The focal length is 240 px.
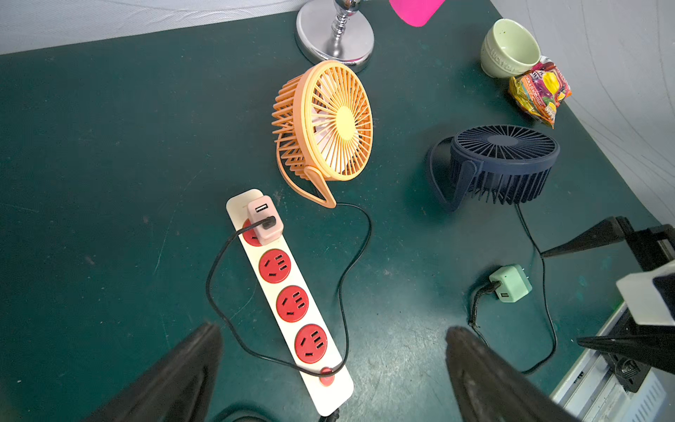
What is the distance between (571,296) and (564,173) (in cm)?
23.6

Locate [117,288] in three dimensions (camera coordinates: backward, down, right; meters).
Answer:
(-0.253, 0.085, -0.234)

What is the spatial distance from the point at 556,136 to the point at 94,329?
822 mm

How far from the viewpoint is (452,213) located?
389mm

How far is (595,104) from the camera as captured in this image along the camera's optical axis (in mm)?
550

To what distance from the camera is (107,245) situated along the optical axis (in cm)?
26.2

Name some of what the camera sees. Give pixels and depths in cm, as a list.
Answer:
- red switch [326,380]: 24.9 cm
- pink adapter [268,234]: 23.4 cm

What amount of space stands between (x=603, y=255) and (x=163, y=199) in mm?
746

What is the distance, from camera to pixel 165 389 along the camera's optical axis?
68 mm

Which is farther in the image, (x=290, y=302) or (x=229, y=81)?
(x=229, y=81)

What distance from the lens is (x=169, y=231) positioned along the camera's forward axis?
11.06 inches

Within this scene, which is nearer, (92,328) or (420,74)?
(92,328)

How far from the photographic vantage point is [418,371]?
0.305 m

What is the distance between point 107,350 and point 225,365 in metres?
0.115

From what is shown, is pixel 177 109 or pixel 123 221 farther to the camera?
pixel 177 109

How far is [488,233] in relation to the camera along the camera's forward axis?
39.5 cm

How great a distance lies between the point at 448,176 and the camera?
40.9cm

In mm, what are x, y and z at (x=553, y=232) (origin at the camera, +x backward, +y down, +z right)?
(-433, 48, 402)
